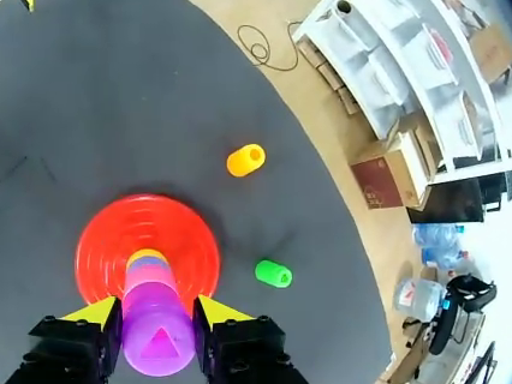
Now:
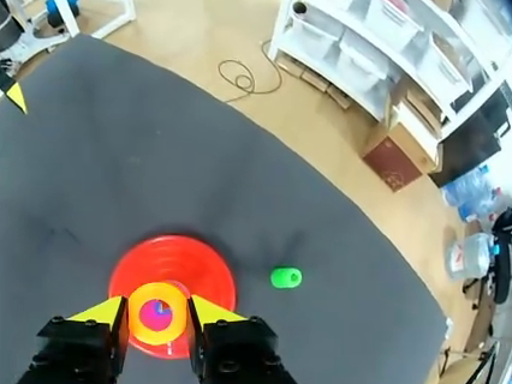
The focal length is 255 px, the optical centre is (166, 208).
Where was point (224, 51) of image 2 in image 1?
[248, 16]
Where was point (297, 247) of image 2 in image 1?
[288, 244]
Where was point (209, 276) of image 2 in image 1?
[195, 253]
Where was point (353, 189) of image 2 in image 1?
hidden
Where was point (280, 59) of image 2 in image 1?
[303, 44]
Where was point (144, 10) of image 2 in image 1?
out of view
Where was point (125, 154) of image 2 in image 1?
[132, 89]
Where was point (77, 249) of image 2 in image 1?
[50, 186]
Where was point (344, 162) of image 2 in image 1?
[332, 162]
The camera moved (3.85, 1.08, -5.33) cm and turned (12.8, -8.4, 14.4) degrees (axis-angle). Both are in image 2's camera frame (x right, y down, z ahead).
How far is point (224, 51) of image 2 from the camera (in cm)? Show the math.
In image 1: (248, 16)
Lens distortion: too large to triangulate
Estimated depth ≈ 140.1 cm
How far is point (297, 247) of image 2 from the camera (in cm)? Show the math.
In image 1: (288, 244)
Lens distortion: too large to triangulate
Estimated depth ≈ 33.0 cm
